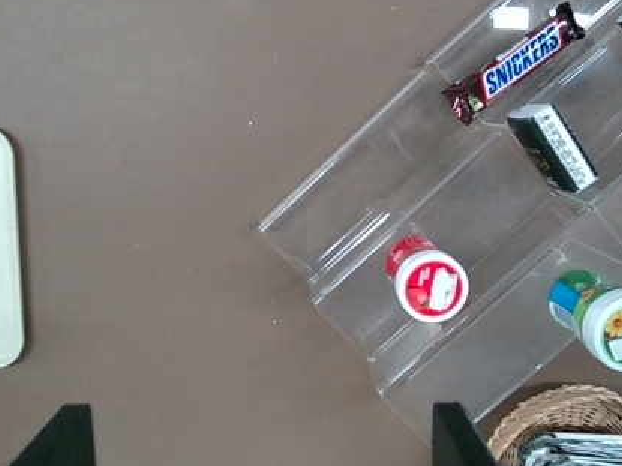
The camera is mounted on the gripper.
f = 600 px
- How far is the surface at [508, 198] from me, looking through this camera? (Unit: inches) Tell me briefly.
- The estimated depth of the surface at [508, 198] from the camera is 23.7 in.
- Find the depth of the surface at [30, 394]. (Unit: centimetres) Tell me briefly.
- The distance from the camera to the surface at [30, 394] is 65.1 cm.
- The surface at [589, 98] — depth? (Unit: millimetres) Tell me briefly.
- Looking through the camera, the surface at [589, 98] is about 577 mm away.
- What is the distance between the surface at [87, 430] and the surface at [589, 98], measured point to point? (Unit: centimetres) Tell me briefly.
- The estimated distance from the surface at [589, 98] to the surface at [87, 430] is 57.3 cm.
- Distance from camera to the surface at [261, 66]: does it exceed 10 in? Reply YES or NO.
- YES
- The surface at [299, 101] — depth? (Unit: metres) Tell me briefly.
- The depth of the surface at [299, 101] is 0.586 m.
